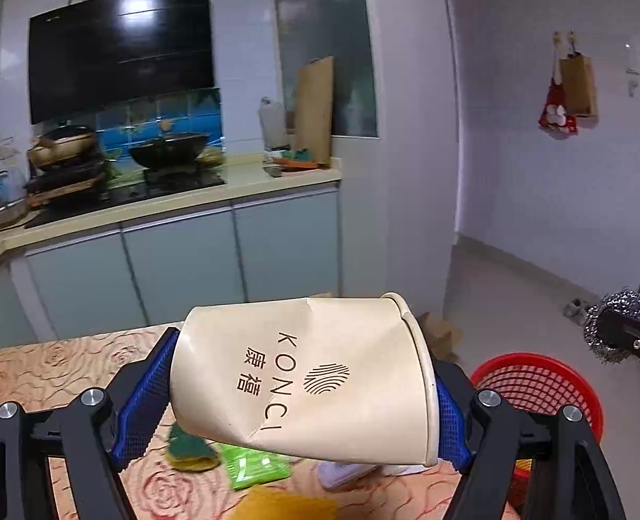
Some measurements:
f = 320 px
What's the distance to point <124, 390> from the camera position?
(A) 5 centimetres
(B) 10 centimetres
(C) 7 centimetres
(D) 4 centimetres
C

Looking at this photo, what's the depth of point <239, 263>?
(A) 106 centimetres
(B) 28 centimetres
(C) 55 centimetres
A

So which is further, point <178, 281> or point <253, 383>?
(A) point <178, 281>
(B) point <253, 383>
A

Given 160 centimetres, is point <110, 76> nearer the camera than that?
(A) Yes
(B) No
A

